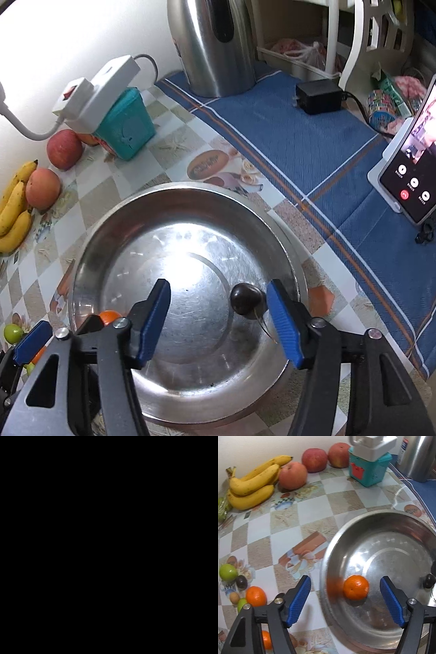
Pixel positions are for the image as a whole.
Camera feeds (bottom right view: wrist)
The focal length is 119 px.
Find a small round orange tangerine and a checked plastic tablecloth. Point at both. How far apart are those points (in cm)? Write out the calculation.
Small round orange tangerine: at (356, 587), depth ≈ 14.8 cm
Checked plastic tablecloth: at (311, 509), depth ≈ 22.7 cm
Difference across the image ≈ 15.1 cm
Depth difference = 22.7 − 14.8 = 7.9 cm
Distance = √(difference across the image² + depth difference²) = √(15.1² + 7.9²) = 17.0 cm
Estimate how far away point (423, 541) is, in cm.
19.6
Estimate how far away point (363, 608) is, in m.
0.16
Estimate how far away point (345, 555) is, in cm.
18.7
